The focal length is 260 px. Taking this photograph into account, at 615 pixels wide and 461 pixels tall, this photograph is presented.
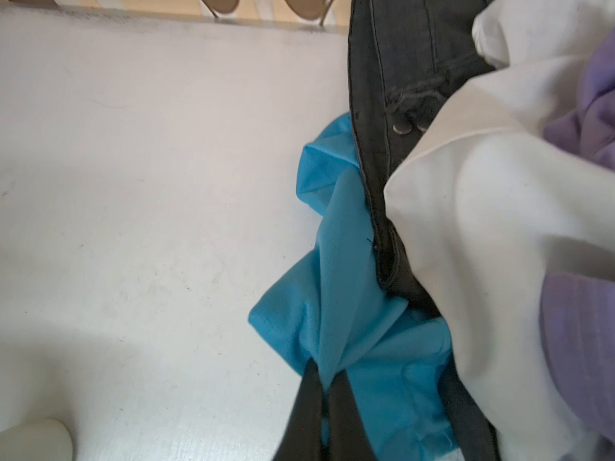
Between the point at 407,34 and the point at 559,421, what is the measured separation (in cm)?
29.4

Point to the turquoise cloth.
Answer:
(346, 279)

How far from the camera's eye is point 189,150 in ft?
1.02

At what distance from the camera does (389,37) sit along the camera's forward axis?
0.25 meters

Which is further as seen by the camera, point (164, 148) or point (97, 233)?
point (164, 148)

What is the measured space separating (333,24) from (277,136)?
182 millimetres

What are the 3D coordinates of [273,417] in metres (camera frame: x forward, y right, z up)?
(0.221, -0.027, -0.146)

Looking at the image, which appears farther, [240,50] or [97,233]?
[240,50]

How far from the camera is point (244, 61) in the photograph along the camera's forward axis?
341 mm

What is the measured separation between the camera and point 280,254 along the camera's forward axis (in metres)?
0.26

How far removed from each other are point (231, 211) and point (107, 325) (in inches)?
5.99

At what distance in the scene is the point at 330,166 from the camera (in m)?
0.26

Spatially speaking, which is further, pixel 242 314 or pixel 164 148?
pixel 164 148

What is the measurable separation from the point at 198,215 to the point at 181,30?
0.889 ft

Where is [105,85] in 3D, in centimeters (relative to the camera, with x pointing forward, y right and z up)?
(35.5, -26.5, 18.0)

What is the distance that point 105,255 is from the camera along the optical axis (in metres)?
0.28

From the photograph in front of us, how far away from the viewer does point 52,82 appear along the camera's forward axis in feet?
1.21

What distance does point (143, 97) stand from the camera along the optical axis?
34.2 cm
